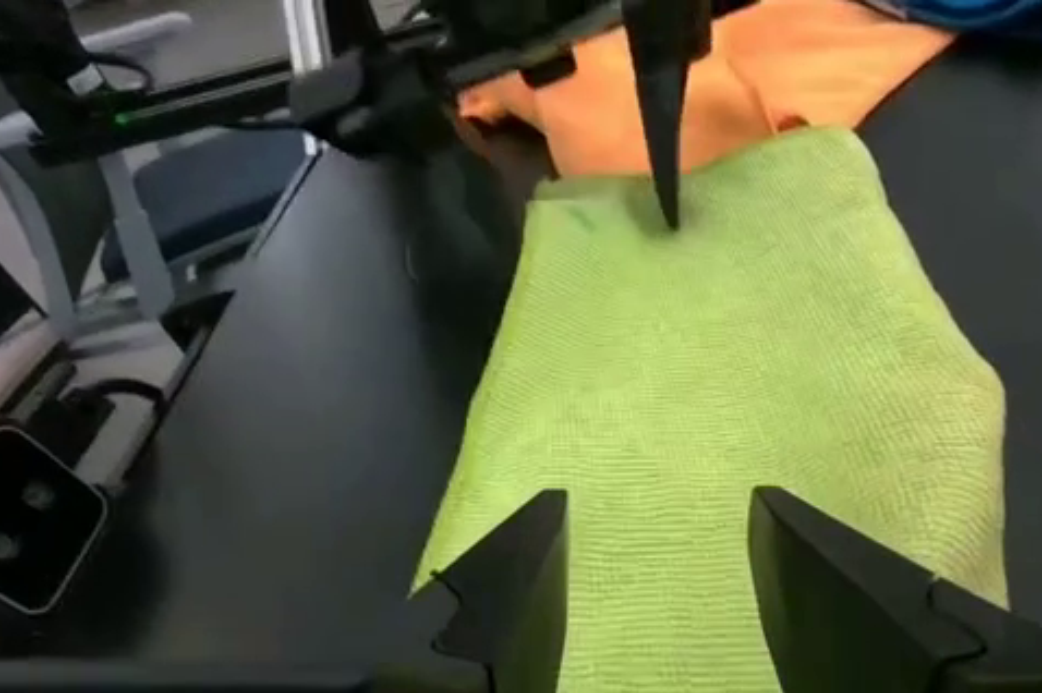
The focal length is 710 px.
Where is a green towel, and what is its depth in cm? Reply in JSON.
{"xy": [733, 356], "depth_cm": 21.1}
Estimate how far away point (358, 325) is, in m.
0.277
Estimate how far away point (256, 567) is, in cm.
20.0
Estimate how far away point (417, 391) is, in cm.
24.1
